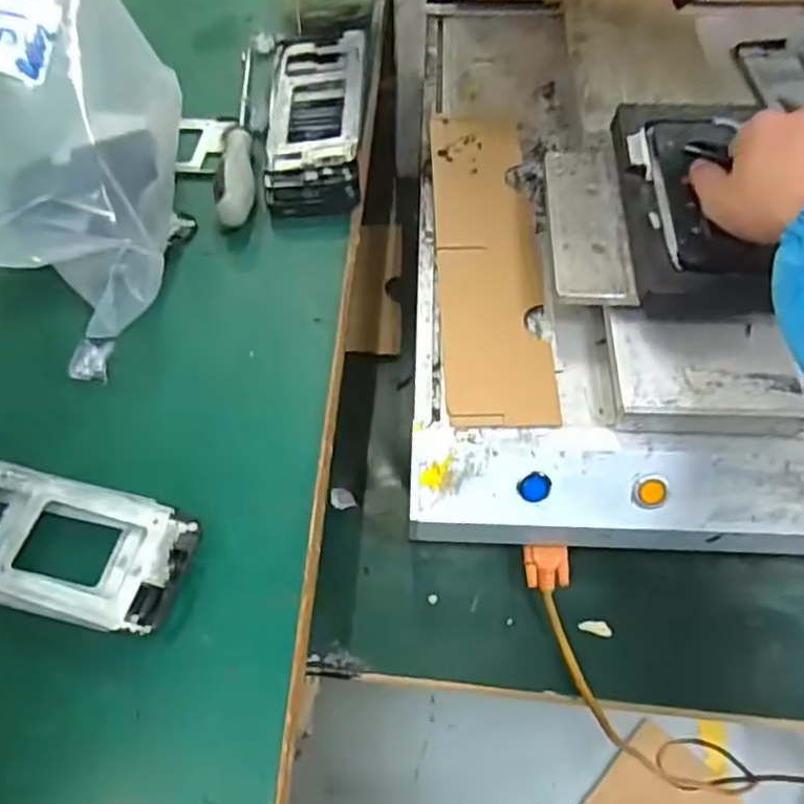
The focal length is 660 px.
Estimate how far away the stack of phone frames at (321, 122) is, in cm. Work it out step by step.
Edge pixels: (320, 37), (310, 216)
Physical size: about 14.9 cm
Size in pixels = sqrt((320 - 310)^2 + (216 - 37)^2) = 179 px
Depth = focal length * physical size / size in pixels = 660 * 14.9 / 179 = 54.9 cm
